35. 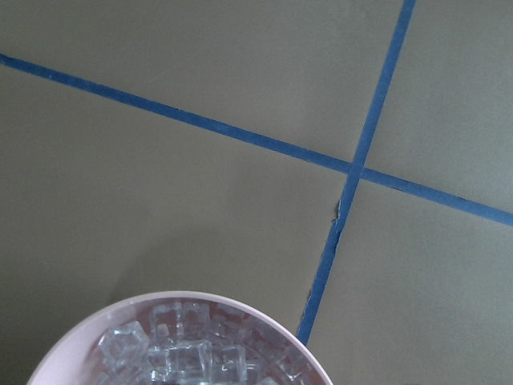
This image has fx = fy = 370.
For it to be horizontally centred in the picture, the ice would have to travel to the right.
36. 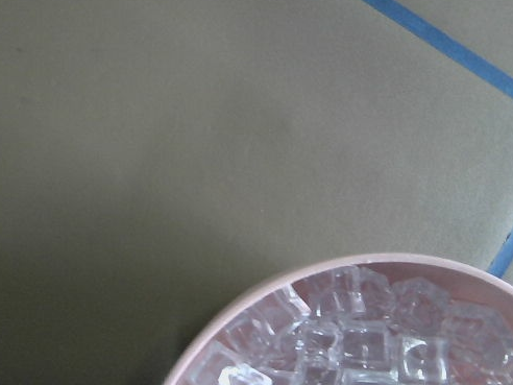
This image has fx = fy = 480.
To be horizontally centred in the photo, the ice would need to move left.
